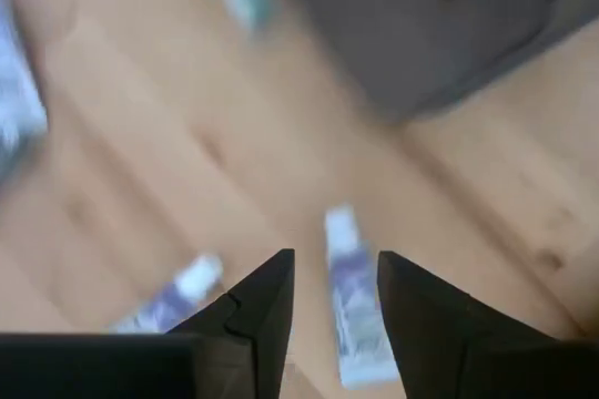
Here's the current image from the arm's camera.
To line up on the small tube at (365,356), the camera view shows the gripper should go down.
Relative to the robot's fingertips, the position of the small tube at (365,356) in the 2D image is lower.
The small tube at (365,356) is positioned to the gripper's right.
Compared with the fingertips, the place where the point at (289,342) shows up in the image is lower.
